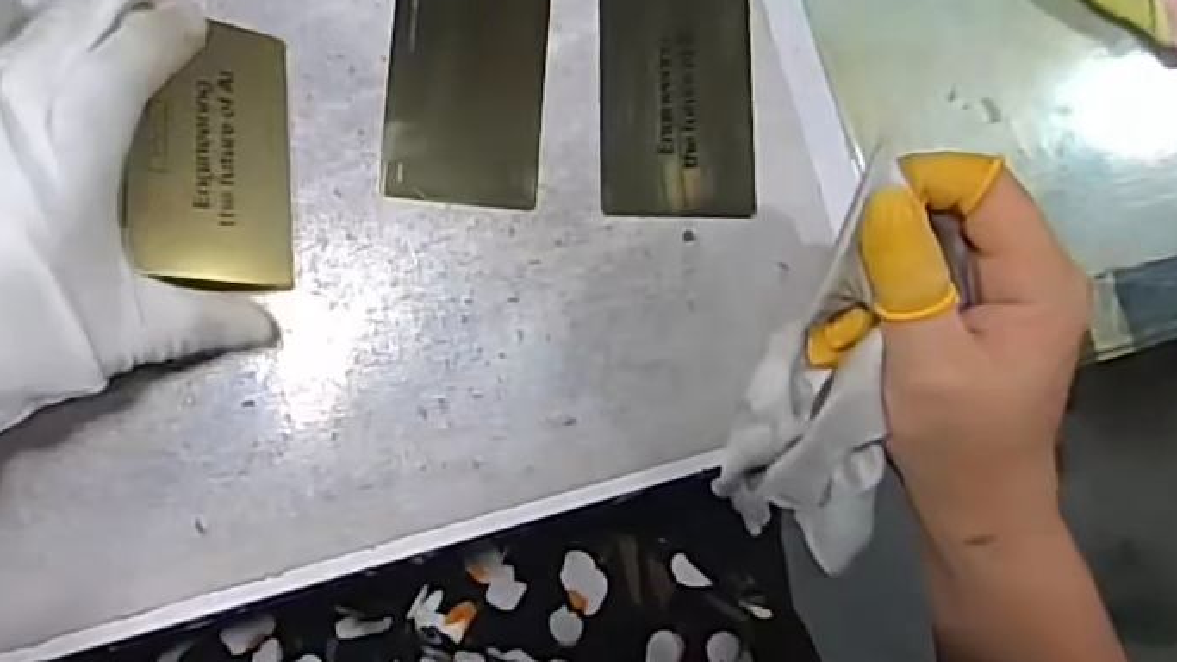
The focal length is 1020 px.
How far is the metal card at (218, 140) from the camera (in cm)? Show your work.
Edge pixels: (213, 22), (213, 289)
Actual size ≈ 8.4 cm
Apparent size = 289 − 22 = 267 px
Depth = focal length × actual size ÷ apparent size = 1020 × 8.4 ÷ 267 = 32.1 cm
